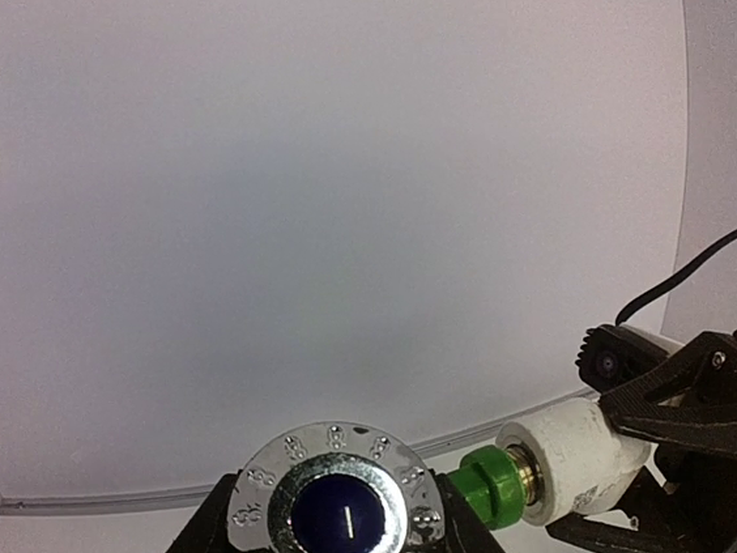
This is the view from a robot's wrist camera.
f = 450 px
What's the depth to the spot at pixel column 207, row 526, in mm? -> 66 mm.
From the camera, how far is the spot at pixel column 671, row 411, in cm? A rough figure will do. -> 12 cm.
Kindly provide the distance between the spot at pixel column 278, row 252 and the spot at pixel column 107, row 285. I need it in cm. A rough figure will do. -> 19 cm.
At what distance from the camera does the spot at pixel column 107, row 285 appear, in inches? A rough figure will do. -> 16 in.
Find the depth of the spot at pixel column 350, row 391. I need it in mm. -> 549 mm.
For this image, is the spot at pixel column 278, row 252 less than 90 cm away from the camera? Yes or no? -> Yes.
